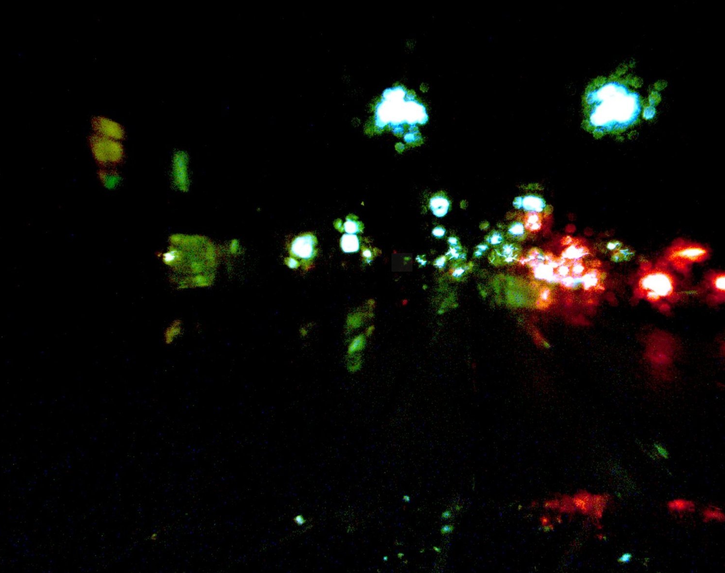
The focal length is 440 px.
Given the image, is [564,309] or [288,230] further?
[288,230]

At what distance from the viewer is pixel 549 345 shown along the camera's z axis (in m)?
8.29

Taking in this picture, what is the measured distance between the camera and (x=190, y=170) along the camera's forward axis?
25208 millimetres

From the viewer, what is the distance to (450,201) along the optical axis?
158ft

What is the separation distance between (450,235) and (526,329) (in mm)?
47962

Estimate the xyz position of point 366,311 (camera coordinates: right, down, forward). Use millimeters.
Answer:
(196, 1005, 18442)

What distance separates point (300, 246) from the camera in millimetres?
34916

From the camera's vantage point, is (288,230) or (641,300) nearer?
(641,300)

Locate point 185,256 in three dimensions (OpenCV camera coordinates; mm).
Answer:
(-7672, -1371, 21731)

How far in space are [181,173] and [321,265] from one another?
17323mm

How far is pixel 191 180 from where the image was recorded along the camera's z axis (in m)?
22.5

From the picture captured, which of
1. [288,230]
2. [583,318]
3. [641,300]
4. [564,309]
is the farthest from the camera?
[288,230]

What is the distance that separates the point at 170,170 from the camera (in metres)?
20.9

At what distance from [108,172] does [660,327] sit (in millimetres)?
18843

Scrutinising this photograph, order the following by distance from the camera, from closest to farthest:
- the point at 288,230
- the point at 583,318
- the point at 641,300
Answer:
1. the point at 641,300
2. the point at 583,318
3. the point at 288,230

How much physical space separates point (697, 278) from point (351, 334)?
869cm

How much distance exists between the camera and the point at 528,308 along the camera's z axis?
15510 mm

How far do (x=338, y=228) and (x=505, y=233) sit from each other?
24.5 m

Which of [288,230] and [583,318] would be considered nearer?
[583,318]

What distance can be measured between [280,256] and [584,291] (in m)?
19.7

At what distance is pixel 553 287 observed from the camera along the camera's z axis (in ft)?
91.9

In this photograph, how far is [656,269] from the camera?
9592 mm

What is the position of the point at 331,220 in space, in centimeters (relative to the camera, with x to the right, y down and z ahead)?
(-280, -623, 4306)
